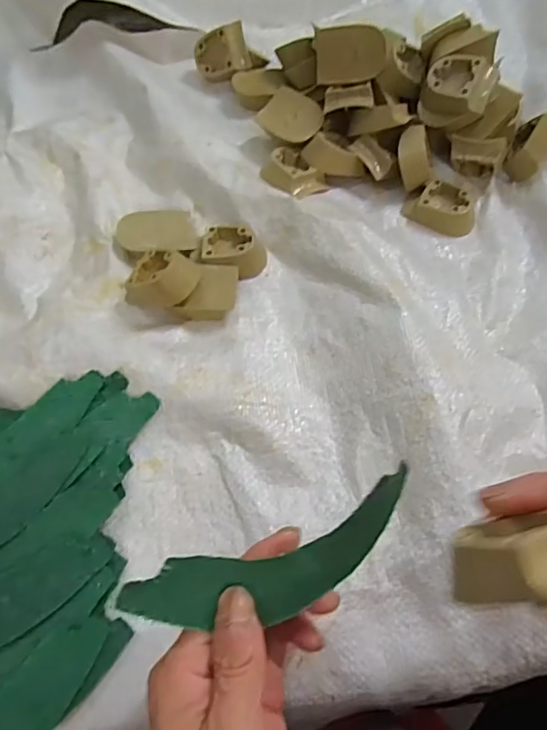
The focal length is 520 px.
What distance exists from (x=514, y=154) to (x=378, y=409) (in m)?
0.259

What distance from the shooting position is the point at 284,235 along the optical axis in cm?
40.2

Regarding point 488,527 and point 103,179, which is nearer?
point 488,527

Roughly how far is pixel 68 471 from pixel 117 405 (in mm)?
50

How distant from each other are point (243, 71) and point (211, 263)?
233 millimetres

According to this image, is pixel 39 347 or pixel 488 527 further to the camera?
pixel 39 347

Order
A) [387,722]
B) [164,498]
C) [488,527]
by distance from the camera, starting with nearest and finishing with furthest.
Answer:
[488,527], [164,498], [387,722]

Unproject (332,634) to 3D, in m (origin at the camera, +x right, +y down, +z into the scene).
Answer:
(0.031, 0.143, 0.275)

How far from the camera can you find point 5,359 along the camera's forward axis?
350 millimetres

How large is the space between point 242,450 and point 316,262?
15.0 cm

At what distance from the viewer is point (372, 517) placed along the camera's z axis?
9.19 inches

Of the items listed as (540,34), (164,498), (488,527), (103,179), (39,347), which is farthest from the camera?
(540,34)

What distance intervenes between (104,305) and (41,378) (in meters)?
0.068

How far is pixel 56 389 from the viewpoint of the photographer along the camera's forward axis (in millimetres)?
333

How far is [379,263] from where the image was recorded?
37.9 centimetres

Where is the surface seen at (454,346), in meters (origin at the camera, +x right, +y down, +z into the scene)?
(0.123, -0.013, 0.352)

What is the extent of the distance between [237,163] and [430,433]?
277 mm

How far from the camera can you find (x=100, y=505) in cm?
29.9

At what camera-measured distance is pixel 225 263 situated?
0.389m

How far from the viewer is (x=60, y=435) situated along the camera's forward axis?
0.315 metres

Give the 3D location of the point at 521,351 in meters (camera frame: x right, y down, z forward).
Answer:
(0.172, -0.009, 0.361)

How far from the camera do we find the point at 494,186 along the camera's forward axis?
1.437 ft

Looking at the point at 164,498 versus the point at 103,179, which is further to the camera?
the point at 103,179
